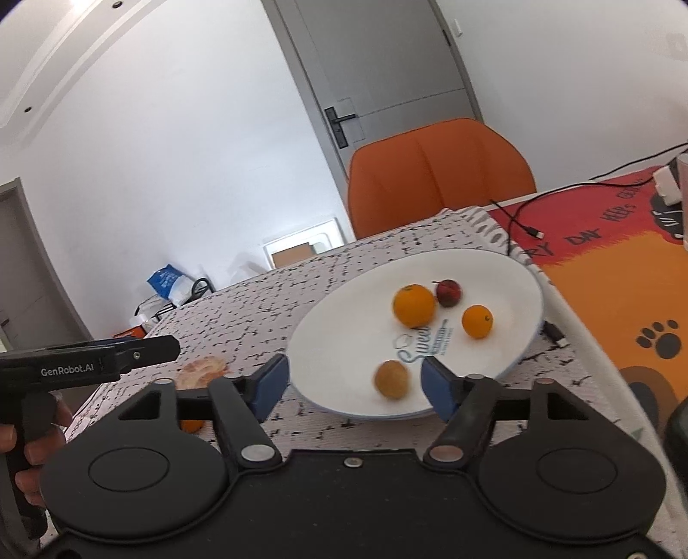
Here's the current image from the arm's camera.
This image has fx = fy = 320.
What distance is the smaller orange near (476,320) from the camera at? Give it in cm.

22.7 cm.

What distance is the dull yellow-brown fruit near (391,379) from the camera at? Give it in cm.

20.7 cm.

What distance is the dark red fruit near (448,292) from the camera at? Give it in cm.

27.8 cm.

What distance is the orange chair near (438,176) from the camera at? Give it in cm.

78.1 cm.

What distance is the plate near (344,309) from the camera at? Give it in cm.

31.4 cm.

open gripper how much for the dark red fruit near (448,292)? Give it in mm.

24 mm.

